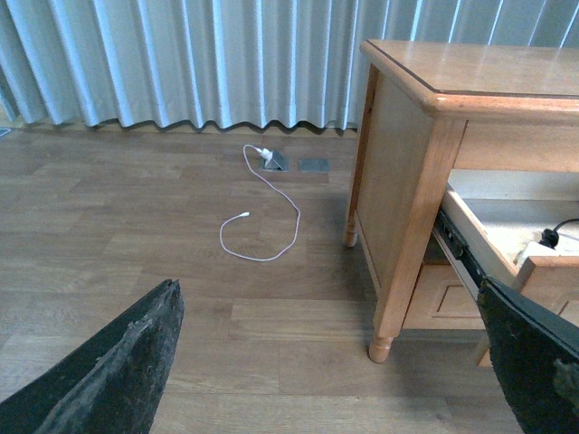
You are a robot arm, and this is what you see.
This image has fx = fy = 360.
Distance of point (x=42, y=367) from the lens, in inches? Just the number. 26.5
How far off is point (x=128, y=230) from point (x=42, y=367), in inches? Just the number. 17.7
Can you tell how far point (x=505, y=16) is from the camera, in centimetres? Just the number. 149.9
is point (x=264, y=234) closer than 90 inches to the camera yes
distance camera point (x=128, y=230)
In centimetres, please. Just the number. 104.6
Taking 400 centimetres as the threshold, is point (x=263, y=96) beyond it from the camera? no
